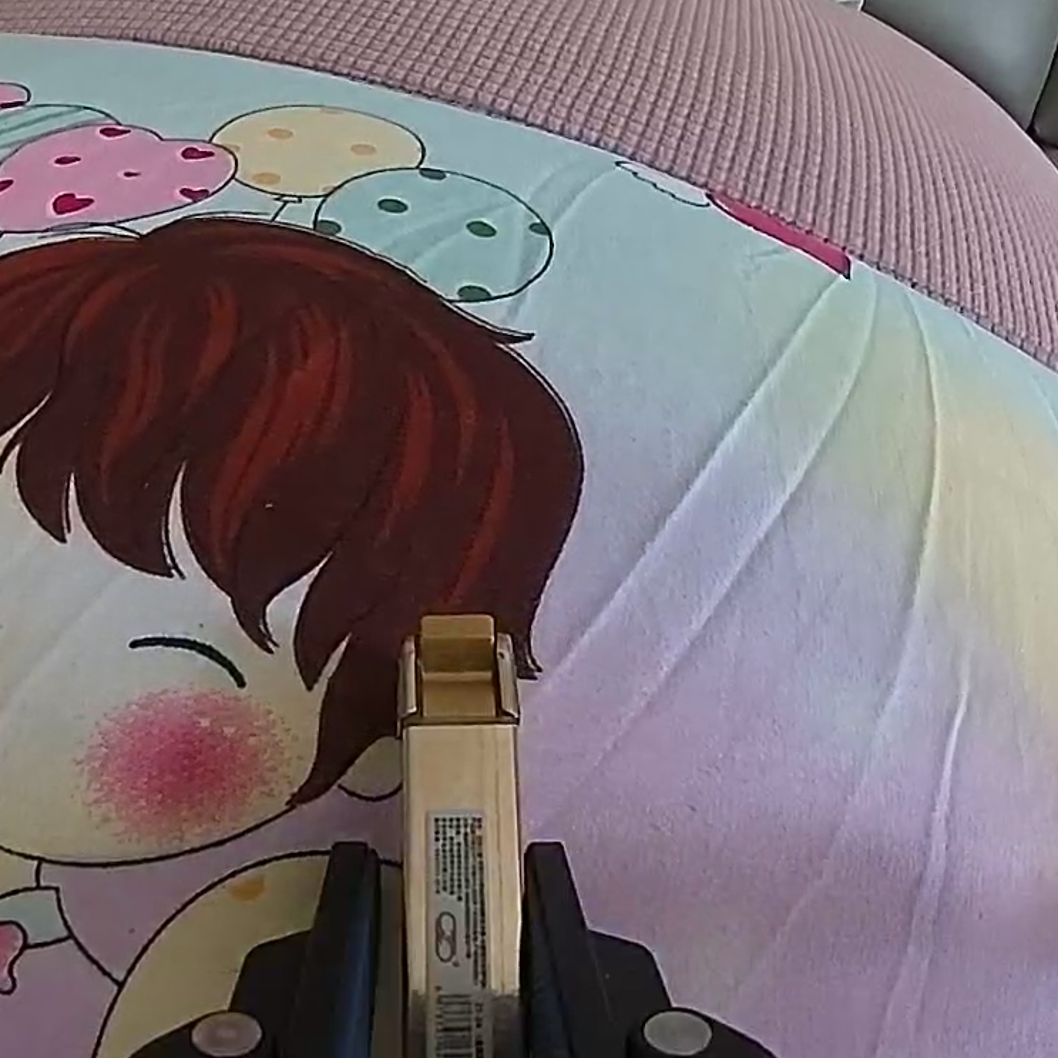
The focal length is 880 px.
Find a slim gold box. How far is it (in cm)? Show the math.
Location: (463, 808)
Edge pixels: (402, 912), (521, 909)
Size in pixels = sqrt((521 - 402)**2 + (912 - 909)**2) = 119 px
True size ~ 1.5 cm
Depth = focal length * true size / size in pixels = 880 * 1.5 / 119 = 11.1 cm
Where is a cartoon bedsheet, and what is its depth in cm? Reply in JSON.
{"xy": [867, 553], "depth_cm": 16.7}
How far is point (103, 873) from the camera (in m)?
0.115
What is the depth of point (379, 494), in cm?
14.9
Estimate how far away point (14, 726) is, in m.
0.121
